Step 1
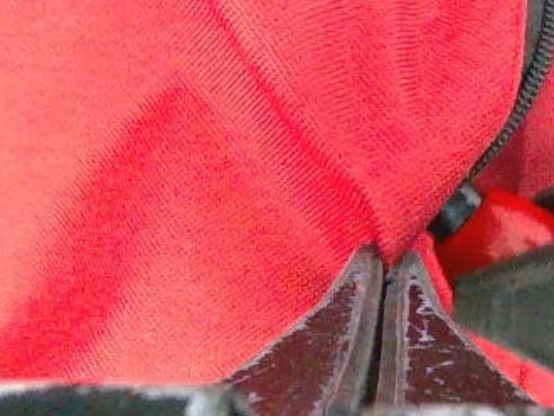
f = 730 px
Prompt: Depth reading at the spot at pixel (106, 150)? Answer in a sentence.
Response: I'd estimate 0.173 m.

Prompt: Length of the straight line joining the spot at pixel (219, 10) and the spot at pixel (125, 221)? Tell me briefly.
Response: Approximately 0.052 m.

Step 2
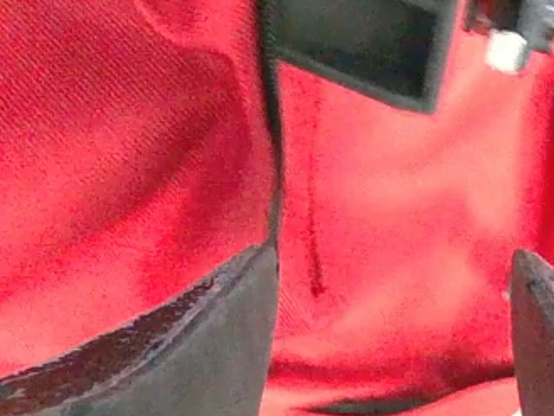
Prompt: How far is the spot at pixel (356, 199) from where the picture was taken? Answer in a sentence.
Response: It's about 0.275 m away.

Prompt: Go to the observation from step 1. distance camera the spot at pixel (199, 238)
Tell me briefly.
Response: 0.171 m or so.

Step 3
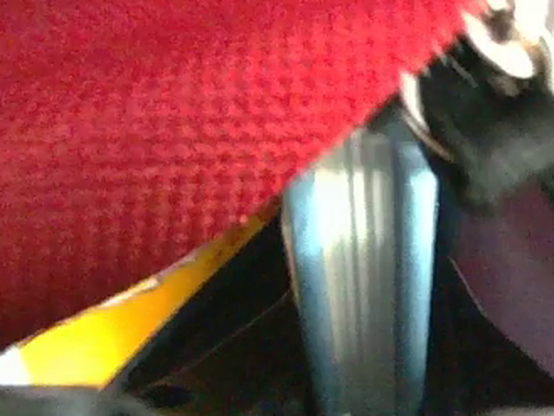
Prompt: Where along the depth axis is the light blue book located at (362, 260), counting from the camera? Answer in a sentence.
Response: It's 0.087 m away.

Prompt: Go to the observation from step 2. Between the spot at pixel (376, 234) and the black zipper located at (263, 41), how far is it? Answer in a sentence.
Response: I get 0.121 m.

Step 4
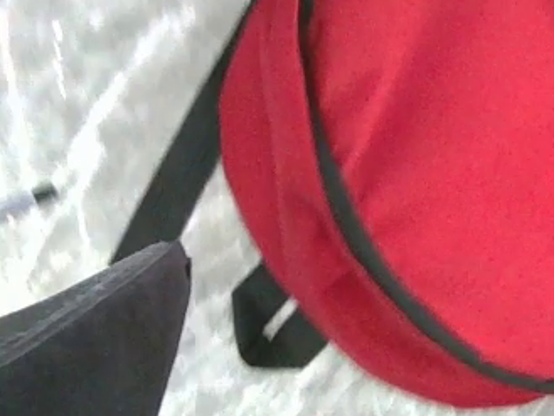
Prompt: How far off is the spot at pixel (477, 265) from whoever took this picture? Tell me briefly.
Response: 0.323 m, roughly.

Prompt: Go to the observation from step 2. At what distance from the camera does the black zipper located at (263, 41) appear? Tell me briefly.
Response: About 0.177 m.

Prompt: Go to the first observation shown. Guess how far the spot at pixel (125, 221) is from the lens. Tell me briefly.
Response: 0.175 m or so.

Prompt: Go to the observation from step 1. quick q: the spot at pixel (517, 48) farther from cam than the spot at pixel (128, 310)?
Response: nope

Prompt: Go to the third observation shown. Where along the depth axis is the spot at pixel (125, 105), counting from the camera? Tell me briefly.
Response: 0.085 m or so.

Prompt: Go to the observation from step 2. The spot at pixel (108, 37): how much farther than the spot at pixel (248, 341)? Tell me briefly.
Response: Roughly 0.053 m.

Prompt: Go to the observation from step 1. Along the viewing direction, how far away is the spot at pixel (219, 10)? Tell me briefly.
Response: 0.159 m, roughly.

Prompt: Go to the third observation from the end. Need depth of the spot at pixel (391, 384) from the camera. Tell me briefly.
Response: 0.277 m.

